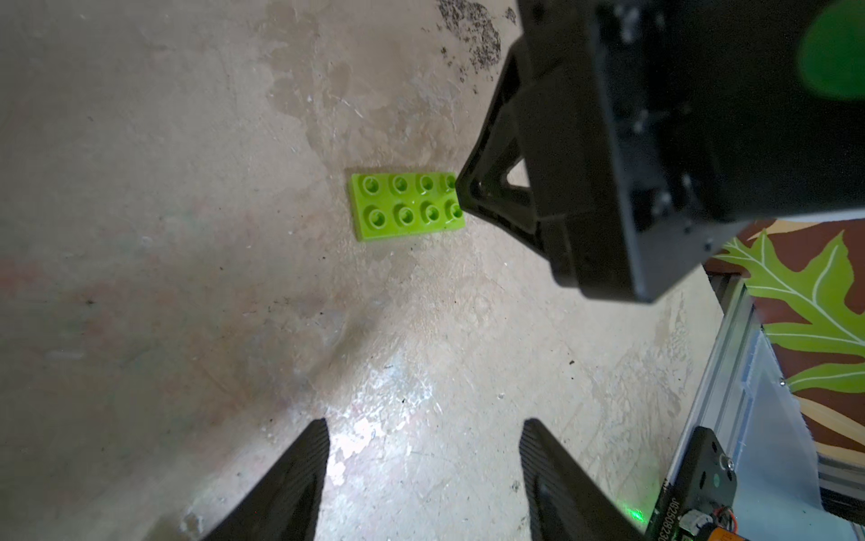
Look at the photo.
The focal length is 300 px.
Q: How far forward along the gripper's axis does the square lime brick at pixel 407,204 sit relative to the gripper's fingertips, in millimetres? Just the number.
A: 98
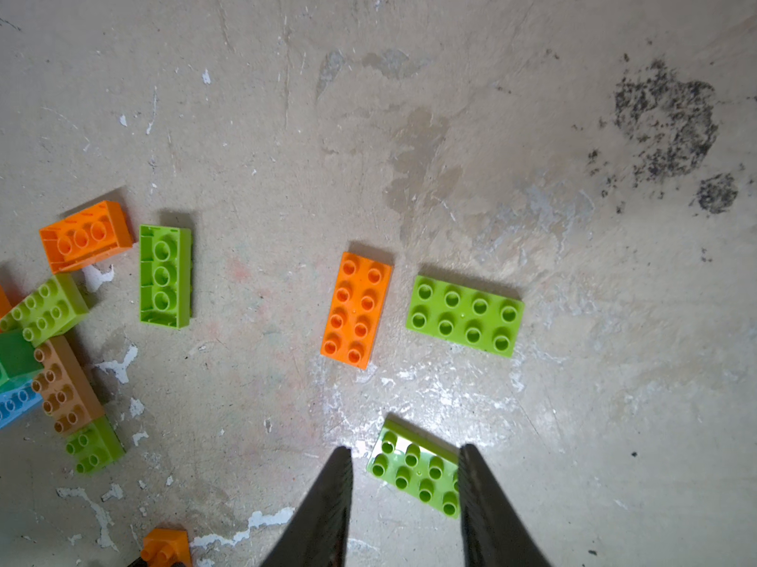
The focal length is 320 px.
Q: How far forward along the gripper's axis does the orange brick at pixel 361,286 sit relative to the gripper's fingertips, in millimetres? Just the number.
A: 111
